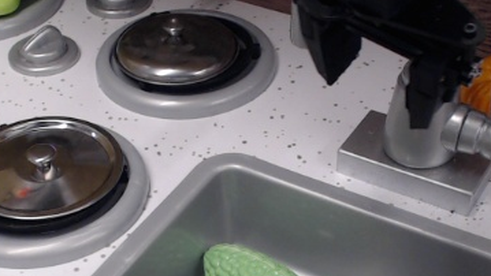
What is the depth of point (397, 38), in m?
0.373
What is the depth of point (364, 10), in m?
0.359
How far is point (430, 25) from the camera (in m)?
0.349
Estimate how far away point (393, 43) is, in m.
0.377
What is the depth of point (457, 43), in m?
0.344
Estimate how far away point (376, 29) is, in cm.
37.8
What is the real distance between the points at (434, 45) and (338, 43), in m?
0.067
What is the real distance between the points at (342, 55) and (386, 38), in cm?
4.6
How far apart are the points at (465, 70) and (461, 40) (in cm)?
1.8
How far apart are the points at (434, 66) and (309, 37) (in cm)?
7.3
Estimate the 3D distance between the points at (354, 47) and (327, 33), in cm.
3.3
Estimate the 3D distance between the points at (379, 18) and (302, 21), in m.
0.050
